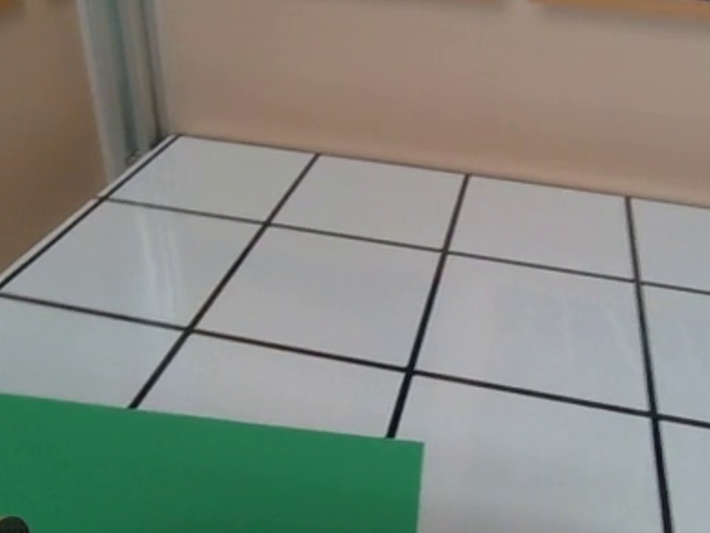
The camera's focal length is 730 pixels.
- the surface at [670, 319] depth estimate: 34 centimetres
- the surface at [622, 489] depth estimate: 25 centimetres
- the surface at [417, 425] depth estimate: 28 centimetres
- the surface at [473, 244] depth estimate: 40 centimetres
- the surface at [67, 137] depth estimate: 46 centimetres
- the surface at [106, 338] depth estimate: 32 centimetres
